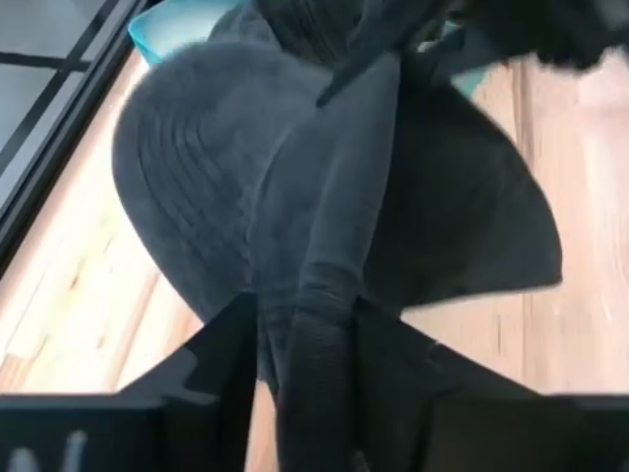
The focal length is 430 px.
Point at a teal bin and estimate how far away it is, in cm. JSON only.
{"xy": [173, 25], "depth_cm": 40.2}
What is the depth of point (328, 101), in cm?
14.6
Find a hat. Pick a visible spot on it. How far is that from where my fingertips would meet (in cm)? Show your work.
Where the fingertips would meet: at (299, 314), depth ≈ 11.0 cm
Hat: at (299, 203), depth ≈ 12.3 cm
Forward = object depth - fingertip depth = 12.3 - 11.0 = 1.3 cm
Right of the fingertips ≈ 0.1 cm
Down from the fingertips ≈ -3.0 cm
Total distance = sqrt(forward^2 + right^2 + down^2) = sqrt(1.3^2 + 0.1^2 + (-3.0)^2) = 3.3 cm
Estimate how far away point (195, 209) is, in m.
0.15
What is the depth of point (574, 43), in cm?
11.0
